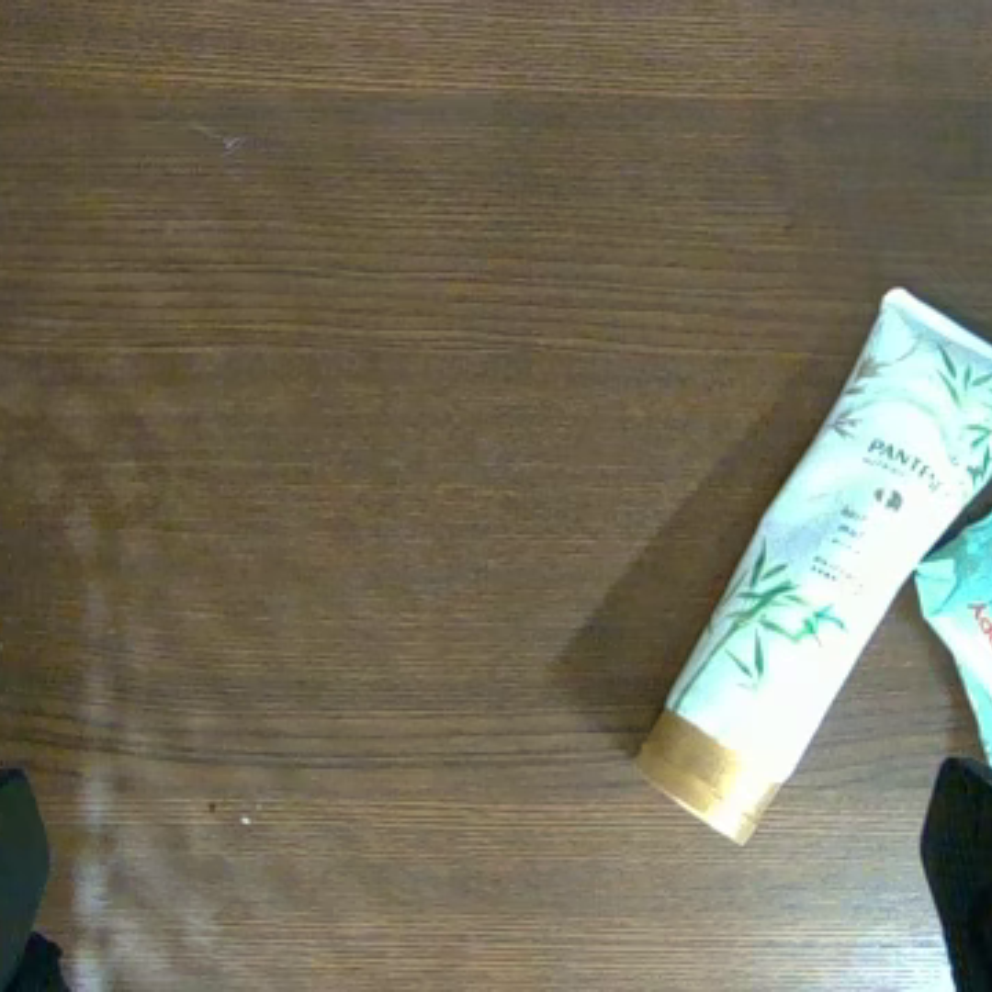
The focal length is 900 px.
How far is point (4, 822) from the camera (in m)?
0.090
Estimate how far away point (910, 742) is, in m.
0.353
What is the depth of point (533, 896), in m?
0.350
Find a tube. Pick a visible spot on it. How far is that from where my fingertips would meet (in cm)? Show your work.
Where the fingertips would meet: at (482, 815), depth ≈ 9.5 cm
Tube: at (943, 403), depth ≈ 33.0 cm
Ahead = object depth − fingertip depth = 33.0 − 9.5 = 23.5 cm
Right of the fingertips ≈ 16.9 cm
Down from the fingertips ≈ -6.9 cm
Straight-line distance = √(ahead² + right² + down²) = √(23.5² + 16.9² + (-6.9)²) = 29.8 cm
